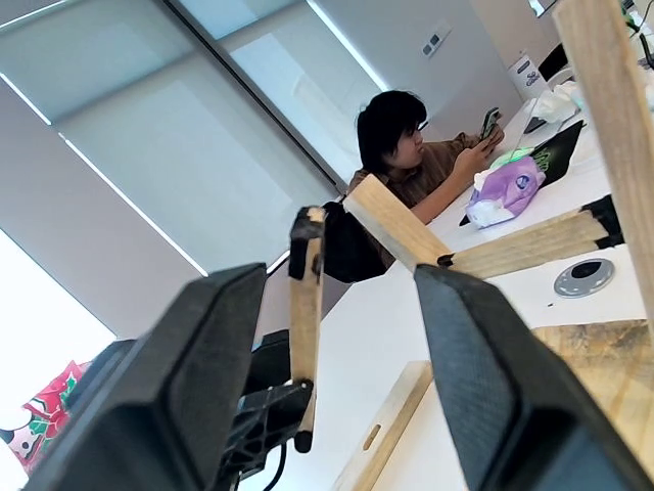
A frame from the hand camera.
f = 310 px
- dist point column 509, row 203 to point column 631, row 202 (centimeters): 48
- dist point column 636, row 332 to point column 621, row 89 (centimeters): 18
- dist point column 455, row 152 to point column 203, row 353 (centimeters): 124
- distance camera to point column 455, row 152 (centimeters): 113
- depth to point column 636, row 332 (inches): 9
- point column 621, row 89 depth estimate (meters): 0.12
